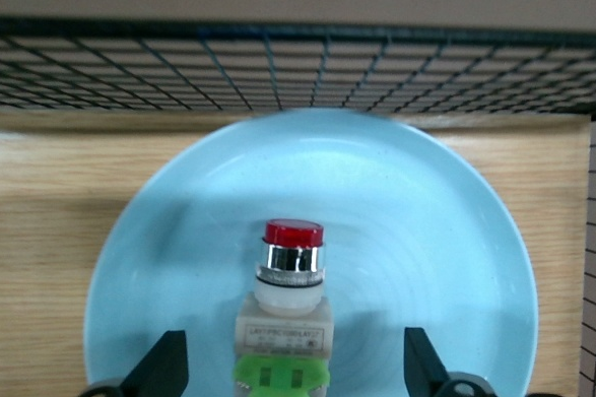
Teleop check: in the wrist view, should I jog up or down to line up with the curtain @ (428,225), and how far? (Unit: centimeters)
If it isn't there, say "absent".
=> absent
Point to the red button, then give the depth in centimeters. If it isn't there, say "absent".
=> (289,322), 15.1 centimeters
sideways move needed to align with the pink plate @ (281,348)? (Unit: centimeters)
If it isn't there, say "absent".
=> absent
Find a plate. Give the pixel, then the depth in centimeters. If it isn't there, say "absent".
=> (431,238), 18.1 centimeters
